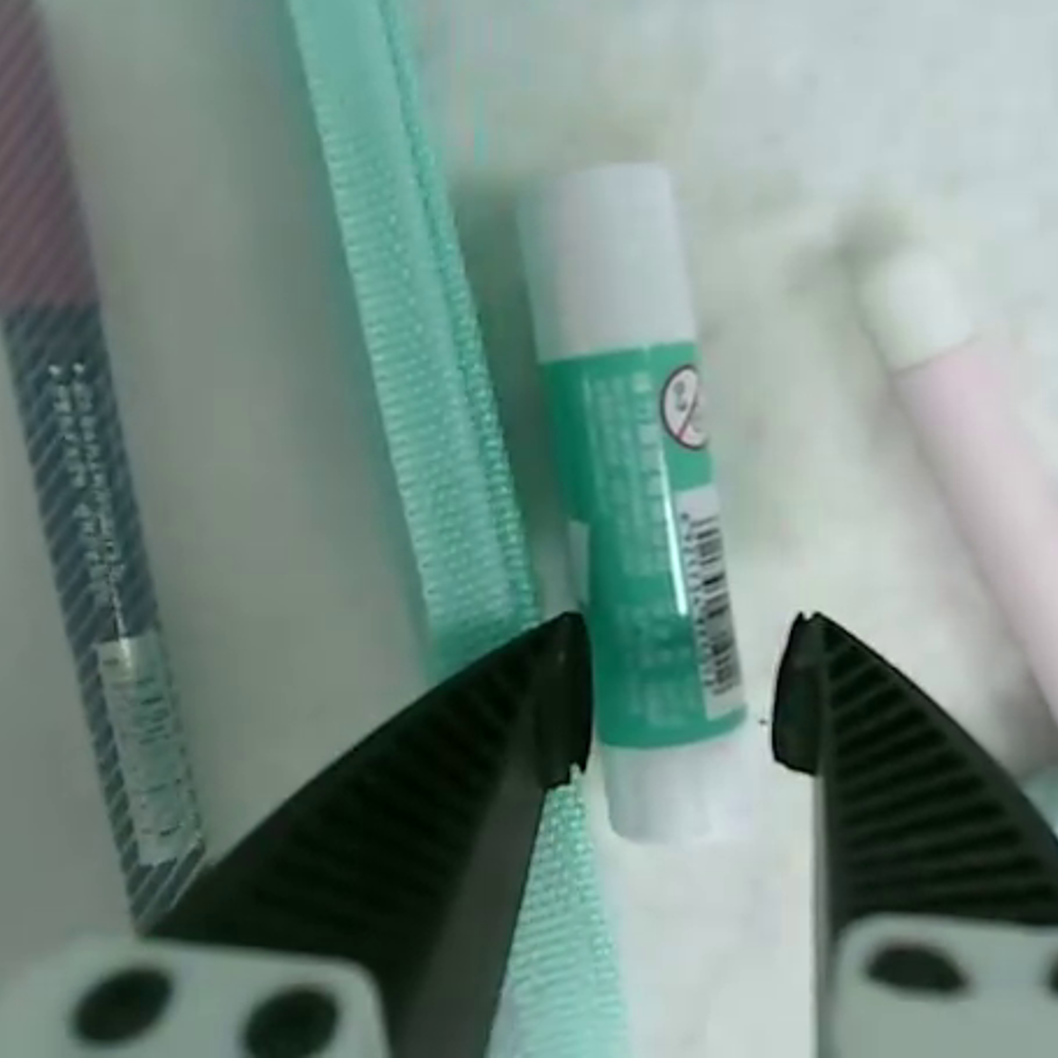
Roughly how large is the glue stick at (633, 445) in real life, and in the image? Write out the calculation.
Real size ≈ 9.0 cm
Edges: (590, 167), (694, 840)
Size in the image = √((694 - 590)² + (840 - 167)²) = 681 px
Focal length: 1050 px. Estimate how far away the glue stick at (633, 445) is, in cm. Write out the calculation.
Distance from the camera = focal length × real size / size in the image = 1050 × 9.0 / 681 = 13.9 cm
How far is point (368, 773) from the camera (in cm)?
10.2
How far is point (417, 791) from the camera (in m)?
0.100
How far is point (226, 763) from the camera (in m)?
0.155
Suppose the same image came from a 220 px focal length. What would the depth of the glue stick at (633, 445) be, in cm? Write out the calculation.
Distance from the camera = focal length × real size / size in the image = 220 × 9.0 / 681 = 2.9 cm
